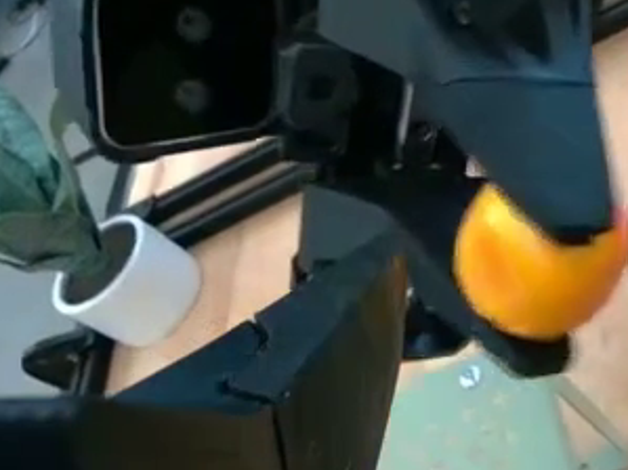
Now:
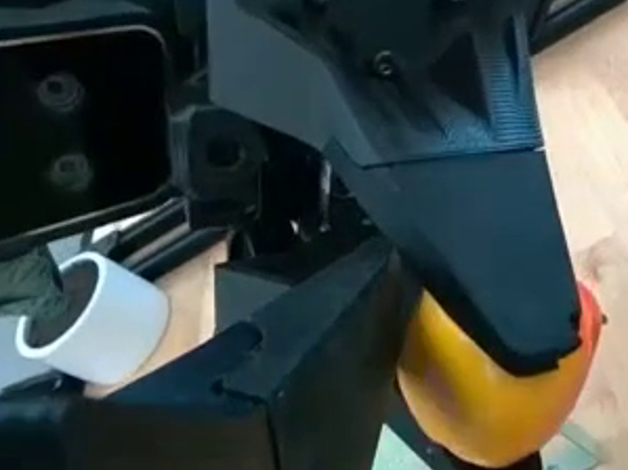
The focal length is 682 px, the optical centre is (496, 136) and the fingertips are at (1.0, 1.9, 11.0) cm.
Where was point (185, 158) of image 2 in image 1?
[289, 89]
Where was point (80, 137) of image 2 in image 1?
[203, 66]
